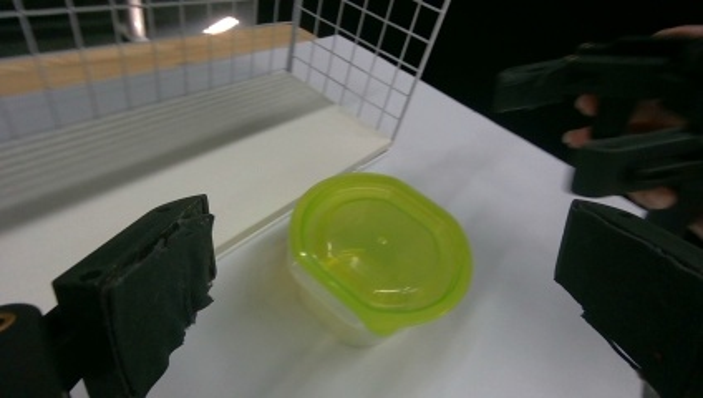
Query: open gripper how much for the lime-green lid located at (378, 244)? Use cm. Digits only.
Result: 9.9
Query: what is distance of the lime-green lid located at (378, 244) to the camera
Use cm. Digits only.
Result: 20.9
